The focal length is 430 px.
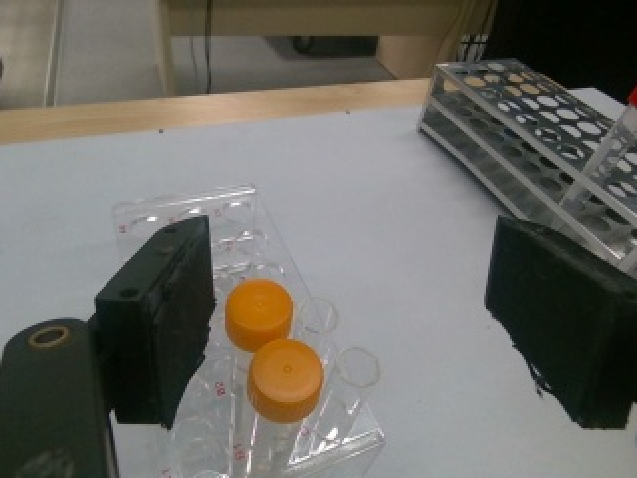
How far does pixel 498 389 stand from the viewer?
0.259m

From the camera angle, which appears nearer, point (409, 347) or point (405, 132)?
point (409, 347)

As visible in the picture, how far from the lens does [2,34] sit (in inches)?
79.55

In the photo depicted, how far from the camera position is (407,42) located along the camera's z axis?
6.633ft

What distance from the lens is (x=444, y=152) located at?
1.451 ft

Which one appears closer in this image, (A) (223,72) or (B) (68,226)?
(B) (68,226)

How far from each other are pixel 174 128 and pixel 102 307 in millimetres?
412

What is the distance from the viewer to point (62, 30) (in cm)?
215.3

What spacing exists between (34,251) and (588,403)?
1.028 ft

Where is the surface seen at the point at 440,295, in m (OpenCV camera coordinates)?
(0.085, 0.040, 0.305)

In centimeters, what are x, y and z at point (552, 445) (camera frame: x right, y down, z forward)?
(12.8, 11.3, 23.8)

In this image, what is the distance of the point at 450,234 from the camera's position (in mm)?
353

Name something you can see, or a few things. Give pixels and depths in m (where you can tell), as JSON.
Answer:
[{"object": "clear rack", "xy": [213, 226]}, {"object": "orange-capped tubes", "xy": [273, 345], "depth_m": 0.121}]

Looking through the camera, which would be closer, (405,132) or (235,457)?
(235,457)

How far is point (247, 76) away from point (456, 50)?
0.919m

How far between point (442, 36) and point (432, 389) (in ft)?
5.983

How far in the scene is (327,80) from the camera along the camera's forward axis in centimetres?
206.0

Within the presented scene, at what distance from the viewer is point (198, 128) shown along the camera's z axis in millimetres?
414
